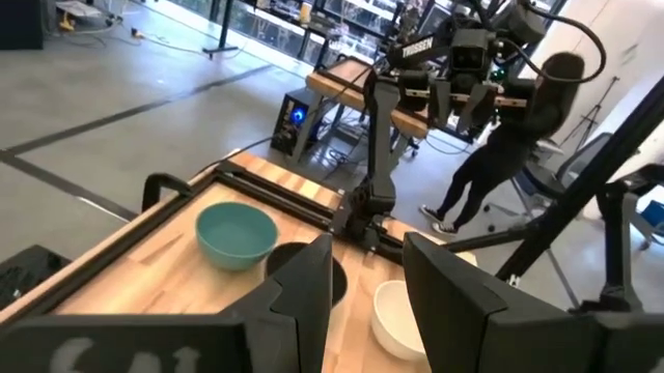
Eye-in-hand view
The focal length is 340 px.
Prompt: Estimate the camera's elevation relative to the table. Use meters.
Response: 0.502

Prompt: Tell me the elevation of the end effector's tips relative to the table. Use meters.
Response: 0.435

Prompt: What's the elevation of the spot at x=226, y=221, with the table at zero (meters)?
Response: 0.044

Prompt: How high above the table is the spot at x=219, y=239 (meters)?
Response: 0.027

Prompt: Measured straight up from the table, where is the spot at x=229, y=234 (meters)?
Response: 0.028

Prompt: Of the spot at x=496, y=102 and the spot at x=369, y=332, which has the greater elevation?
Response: spot at x=496, y=102

